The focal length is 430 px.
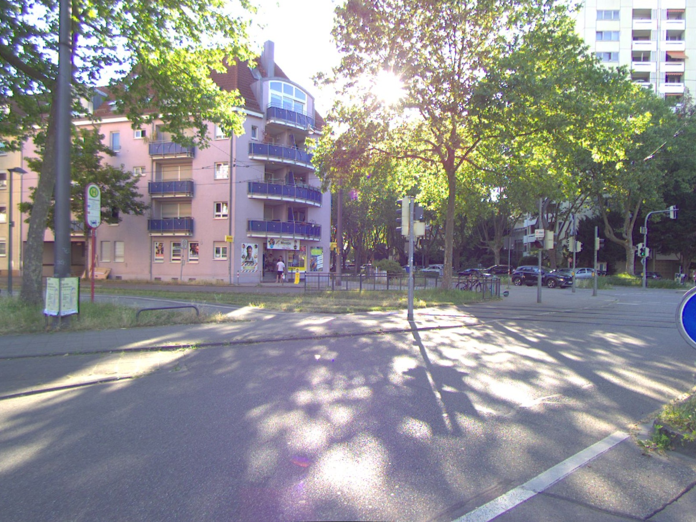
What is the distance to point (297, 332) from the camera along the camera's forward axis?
9.35 m

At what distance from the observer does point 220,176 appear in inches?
1210

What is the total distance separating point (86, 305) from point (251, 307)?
4721 mm

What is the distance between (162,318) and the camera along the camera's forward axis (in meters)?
11.4

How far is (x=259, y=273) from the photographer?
3219 cm

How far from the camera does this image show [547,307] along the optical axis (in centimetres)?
1570

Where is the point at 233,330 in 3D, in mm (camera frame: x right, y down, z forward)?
(-2559, 1499, 9563)

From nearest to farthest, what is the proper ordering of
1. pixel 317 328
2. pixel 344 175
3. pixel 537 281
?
pixel 317 328 → pixel 344 175 → pixel 537 281

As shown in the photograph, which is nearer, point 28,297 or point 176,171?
point 28,297

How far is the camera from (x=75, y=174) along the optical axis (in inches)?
1079

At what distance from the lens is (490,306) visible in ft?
51.4

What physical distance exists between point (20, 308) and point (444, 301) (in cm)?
1393

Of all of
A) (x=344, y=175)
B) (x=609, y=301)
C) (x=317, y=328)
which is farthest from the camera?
(x=344, y=175)

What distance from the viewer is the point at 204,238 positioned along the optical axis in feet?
102

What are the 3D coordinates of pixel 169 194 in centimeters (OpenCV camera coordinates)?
(-1327, -476, 3182)

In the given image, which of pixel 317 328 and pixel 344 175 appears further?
pixel 344 175

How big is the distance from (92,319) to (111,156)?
1083 inches

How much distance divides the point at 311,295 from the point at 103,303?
773 cm

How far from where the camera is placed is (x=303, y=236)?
34821mm

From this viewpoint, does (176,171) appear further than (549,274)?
Yes

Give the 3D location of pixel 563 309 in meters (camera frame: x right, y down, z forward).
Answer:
(7.52, 1.64, 14.94)

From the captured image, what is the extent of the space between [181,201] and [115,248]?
21.8ft

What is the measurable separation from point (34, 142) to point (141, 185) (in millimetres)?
19012
